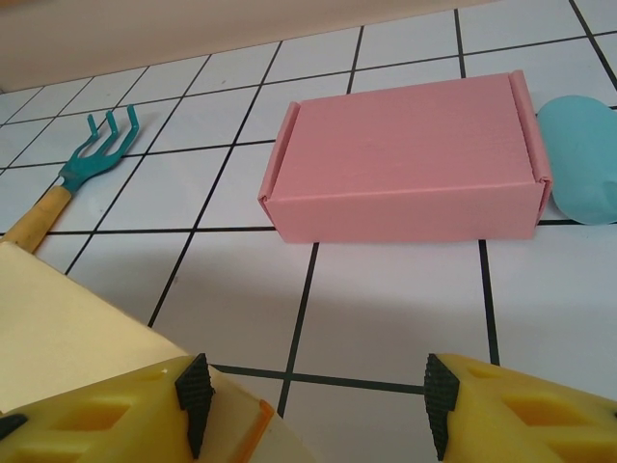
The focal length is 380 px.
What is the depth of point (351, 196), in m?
0.21
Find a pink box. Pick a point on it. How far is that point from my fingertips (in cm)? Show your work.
Where the fingertips would meet: at (316, 376), depth ≈ 9.3 cm
Pink box: at (405, 159), depth ≈ 21.6 cm
Forward = object depth - fingertip depth = 21.6 - 9.3 = 12.3 cm
Right of the fingertips ≈ 5.3 cm
Down from the fingertips ≈ -7.7 cm
Straight-line distance = sqrt(forward^2 + right^2 + down^2) = sqrt(12.3^2 + 5.3^2 + (-7.7)^2) = 15.4 cm
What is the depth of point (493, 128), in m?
0.21
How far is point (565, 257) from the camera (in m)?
0.20
